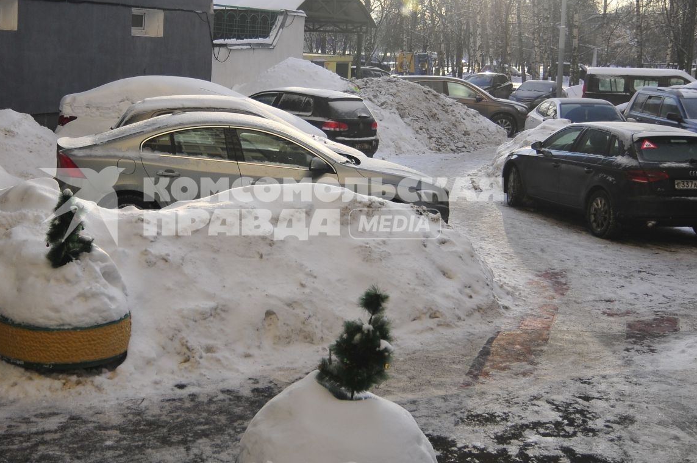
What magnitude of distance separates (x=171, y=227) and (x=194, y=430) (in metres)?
2.48

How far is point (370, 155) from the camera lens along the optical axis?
19.9m

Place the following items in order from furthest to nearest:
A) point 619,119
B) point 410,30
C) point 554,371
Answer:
point 410,30 > point 619,119 > point 554,371

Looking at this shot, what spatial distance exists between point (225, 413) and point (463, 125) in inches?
854

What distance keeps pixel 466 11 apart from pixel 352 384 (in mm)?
61536

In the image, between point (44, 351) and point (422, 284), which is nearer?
point (44, 351)

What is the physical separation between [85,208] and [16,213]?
679 mm

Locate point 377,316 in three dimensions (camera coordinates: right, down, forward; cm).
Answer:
(13, 40, 442)

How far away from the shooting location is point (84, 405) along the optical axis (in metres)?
5.95

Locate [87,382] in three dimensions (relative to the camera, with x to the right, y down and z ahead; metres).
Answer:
(-1.75, 1.01, 6.19)

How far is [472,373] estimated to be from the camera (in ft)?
23.3

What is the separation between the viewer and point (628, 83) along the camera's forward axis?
32.3 m

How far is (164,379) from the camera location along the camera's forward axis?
255 inches

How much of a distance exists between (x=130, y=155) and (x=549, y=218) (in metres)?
7.34

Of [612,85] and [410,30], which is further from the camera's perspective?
[410,30]

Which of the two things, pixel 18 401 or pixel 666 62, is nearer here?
pixel 18 401

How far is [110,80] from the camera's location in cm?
1888

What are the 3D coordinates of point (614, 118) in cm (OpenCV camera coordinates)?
(633, -272, 2296)

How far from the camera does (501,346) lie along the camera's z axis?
25.8 feet

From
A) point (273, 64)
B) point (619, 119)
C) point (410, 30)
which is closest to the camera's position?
point (619, 119)

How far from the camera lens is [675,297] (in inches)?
391

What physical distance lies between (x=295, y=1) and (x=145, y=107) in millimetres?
17951

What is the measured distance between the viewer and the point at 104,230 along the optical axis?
7478 mm
